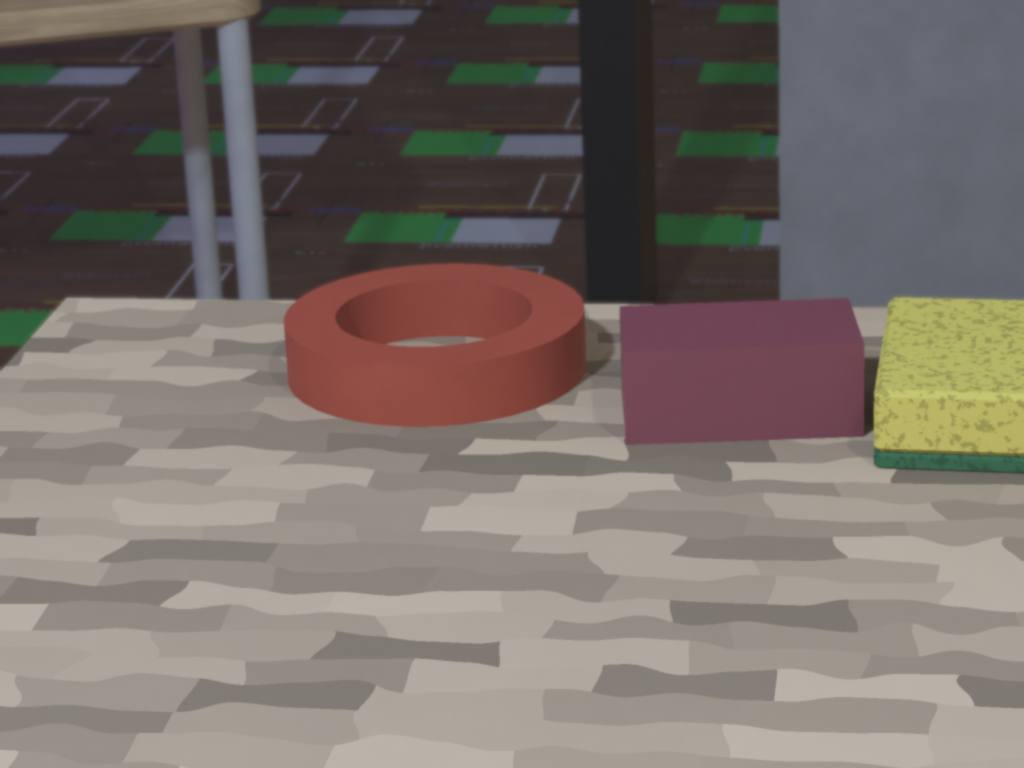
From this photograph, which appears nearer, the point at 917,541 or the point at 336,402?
the point at 917,541

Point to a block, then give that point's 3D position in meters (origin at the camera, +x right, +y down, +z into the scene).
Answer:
(741, 371), at (0.081, -0.004, 0.934)

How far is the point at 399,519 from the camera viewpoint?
891 millimetres

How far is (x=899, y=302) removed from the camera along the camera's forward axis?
987 millimetres

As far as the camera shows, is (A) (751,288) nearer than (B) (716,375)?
No

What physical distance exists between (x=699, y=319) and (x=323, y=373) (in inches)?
5.54

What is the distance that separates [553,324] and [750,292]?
195.2 centimetres

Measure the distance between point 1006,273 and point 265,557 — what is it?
1447 millimetres

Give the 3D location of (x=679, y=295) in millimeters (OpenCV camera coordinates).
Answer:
(186, -98, 2929)

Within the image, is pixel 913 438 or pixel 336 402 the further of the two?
pixel 336 402

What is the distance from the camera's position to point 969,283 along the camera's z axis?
222.6 cm

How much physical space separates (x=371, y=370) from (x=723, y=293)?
198.8 cm

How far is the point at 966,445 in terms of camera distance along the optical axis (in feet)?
2.97

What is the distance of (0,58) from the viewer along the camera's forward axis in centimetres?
407.9

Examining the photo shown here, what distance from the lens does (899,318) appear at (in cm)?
97.1

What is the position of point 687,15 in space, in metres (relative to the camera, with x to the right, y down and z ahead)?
(0.277, -0.582, 4.164)

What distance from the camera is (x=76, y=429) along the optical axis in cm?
97.9

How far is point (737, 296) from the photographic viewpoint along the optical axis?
291.8 centimetres
